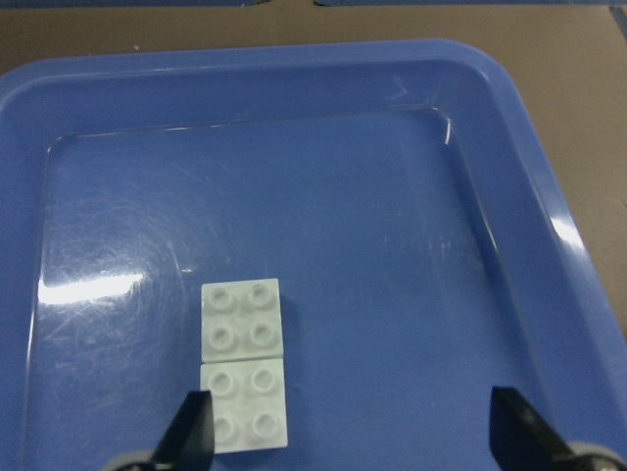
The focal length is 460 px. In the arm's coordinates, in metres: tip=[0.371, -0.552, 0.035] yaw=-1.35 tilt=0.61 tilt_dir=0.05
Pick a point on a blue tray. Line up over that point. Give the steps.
Blue tray: pixel (375, 176)
Spot straight below the gripper: (335, 412)
Error right in the image ≈ 0.025 m
Error up in the image ≈ 0.116 m
Image right, in the arm's axes = (cos(yaw), sin(yaw)) = (cos(-1.35), sin(-1.35)) = (0.219, -0.976)
Image up, in the arm's axes = (-sin(yaw), cos(yaw)) = (0.976, 0.219)
Move = error right × image right + error up × image up = 0.025 × (0.219, -0.976) + 0.116 × (0.976, 0.219) = (0.119, 0.001) m
Goal = tip + move = (0.371, -0.552) + (0.119, 0.001) = (0.490, -0.551) m
Length of the move = √(0.119² + 0.001²) = 0.119 m
Lined up before the move (within 0.02 m)? 0.119 ≥ 0.02, so no
